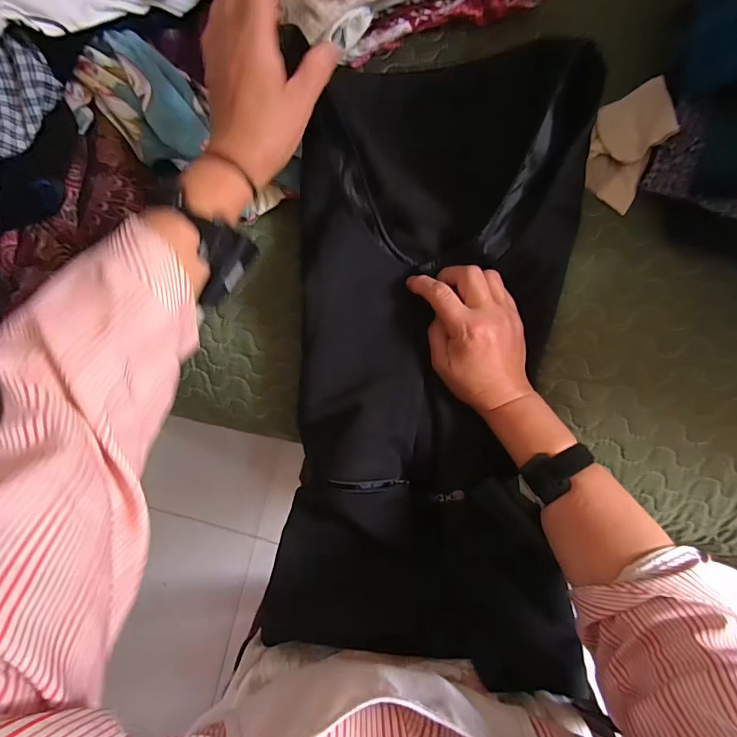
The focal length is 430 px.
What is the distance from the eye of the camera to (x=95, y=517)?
205mm

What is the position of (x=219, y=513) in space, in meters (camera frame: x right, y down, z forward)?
(-0.333, 0.324, 0.961)

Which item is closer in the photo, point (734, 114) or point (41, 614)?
point (41, 614)

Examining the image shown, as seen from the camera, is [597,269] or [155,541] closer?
[597,269]

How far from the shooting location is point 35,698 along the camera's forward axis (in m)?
0.147

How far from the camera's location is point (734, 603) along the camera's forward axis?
1.377m

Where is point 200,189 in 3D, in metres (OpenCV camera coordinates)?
(-0.118, -0.125, 0.302)

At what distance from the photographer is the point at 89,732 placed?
140 millimetres

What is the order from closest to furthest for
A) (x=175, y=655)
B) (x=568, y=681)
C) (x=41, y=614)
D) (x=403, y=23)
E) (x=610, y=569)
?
(x=41, y=614)
(x=610, y=569)
(x=568, y=681)
(x=403, y=23)
(x=175, y=655)

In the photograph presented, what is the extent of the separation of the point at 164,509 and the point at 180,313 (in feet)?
2.528

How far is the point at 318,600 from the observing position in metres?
0.427

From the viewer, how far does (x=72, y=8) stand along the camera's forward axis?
38.1cm

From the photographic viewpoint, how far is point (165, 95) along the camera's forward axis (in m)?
0.408

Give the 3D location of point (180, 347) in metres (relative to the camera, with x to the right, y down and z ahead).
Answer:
(-0.140, -0.015, 0.321)

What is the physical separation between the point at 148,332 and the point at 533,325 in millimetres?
328

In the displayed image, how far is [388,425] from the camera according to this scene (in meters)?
0.397

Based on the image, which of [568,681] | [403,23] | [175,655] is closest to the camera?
[568,681]

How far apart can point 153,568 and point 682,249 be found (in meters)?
1.051

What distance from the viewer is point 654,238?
1.295ft

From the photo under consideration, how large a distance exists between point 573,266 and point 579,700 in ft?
1.225

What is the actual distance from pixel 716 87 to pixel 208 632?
1.148m

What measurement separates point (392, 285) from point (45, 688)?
1.119ft

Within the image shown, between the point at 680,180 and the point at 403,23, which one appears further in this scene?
the point at 403,23
